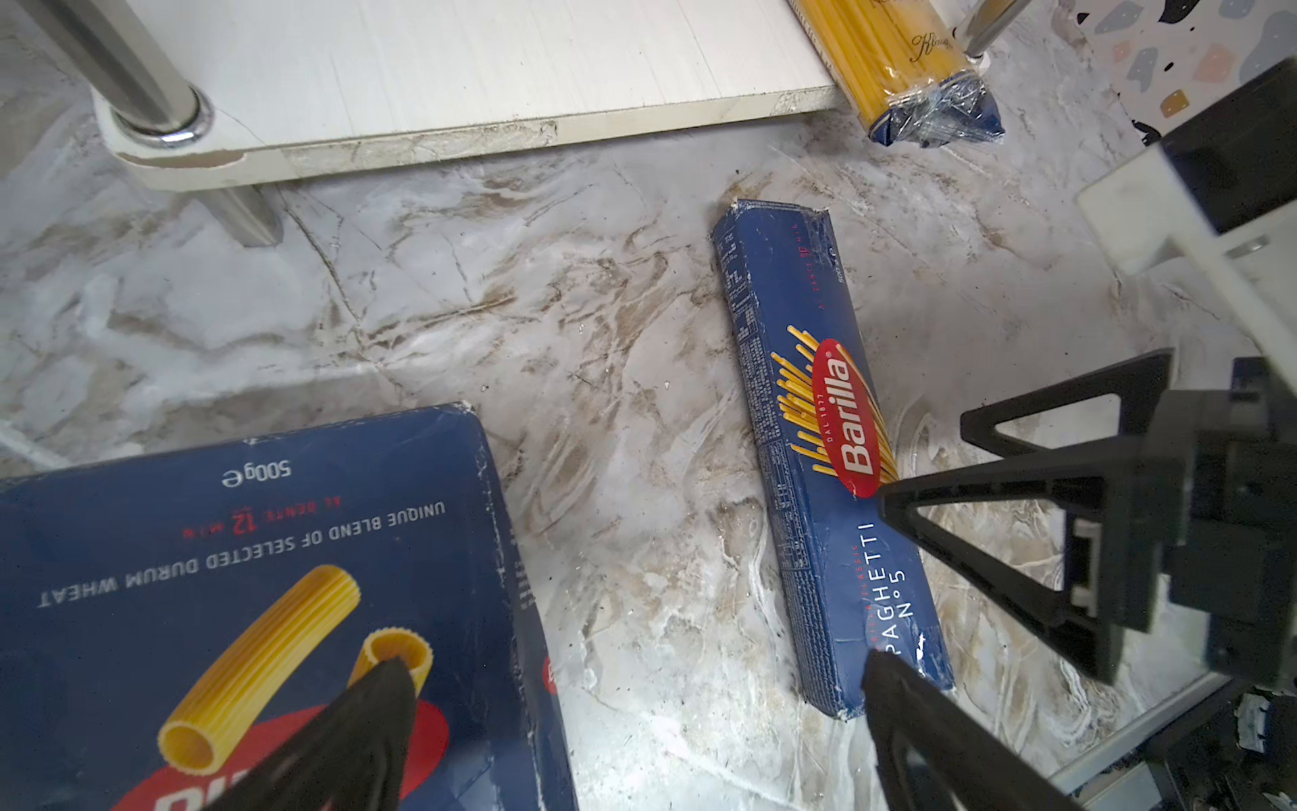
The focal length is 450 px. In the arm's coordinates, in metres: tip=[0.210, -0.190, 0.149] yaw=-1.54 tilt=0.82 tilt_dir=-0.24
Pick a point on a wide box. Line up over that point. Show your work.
Wide box: at (245, 562)
Going straight down, the gripper lands at: (565, 621)
Error right in the picture ≈ -0.106 m
Error up in the picture ≈ 0.023 m
Picture right, in the arm's axes = (cos(yaw), sin(yaw)) = (cos(-1.54), sin(-1.54)) = (0.031, -1.000)
Picture up, in the arm's axes = (-sin(yaw), cos(yaw)) = (1.000, 0.031)
Move = error right · picture right + error up · picture up = -0.106 · (0.031, -1.000) + 0.023 · (1.000, 0.031) = (0.020, 0.107) m
New position = tip + move = (0.210, -0.190) + (0.020, 0.107) = (0.230, -0.083) m
Distance to move = √(0.020² + 0.107²) = 0.109 m
Lined up to begin with (within 0.02 m)? 0.109 ≥ 0.02, so no
